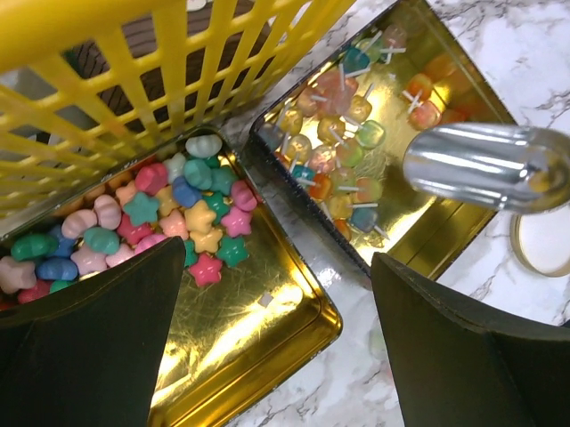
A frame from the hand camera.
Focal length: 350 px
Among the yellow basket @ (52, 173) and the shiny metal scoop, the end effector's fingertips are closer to the yellow basket.
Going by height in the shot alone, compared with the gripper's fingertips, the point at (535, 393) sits lower.
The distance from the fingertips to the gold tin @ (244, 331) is 14.4 cm.
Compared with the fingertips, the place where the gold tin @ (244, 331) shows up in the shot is lower.
